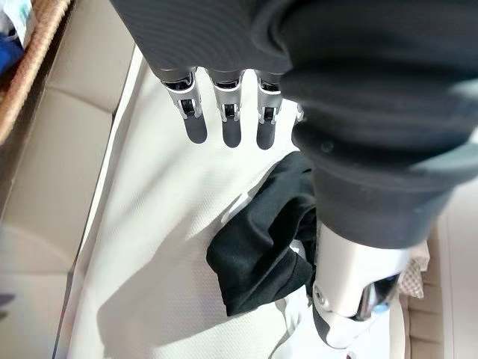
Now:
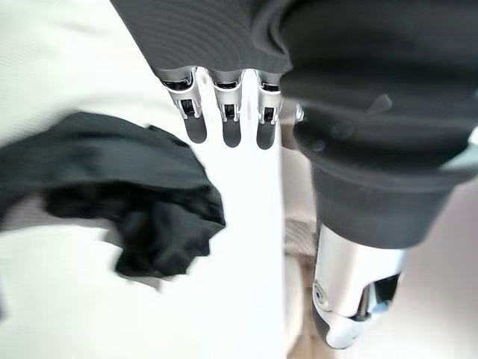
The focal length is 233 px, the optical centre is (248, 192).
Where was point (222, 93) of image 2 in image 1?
on the gripper
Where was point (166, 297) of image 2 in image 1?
hidden
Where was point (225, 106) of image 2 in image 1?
on the gripper
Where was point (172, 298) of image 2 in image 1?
hidden
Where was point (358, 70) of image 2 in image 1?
on the gripper
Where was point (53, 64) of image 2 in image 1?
hidden
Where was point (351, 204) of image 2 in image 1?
on the gripper
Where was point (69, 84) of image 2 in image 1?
hidden
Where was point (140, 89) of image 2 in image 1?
hidden
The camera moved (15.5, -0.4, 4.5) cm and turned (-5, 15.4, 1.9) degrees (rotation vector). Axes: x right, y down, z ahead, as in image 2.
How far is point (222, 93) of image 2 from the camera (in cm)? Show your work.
Match in image 1: it moves with the camera, so can't triangulate
Depth ~ 14.4 cm
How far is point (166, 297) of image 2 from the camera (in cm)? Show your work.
Match in image 1: hidden, so can't triangulate
Depth ~ 40.7 cm
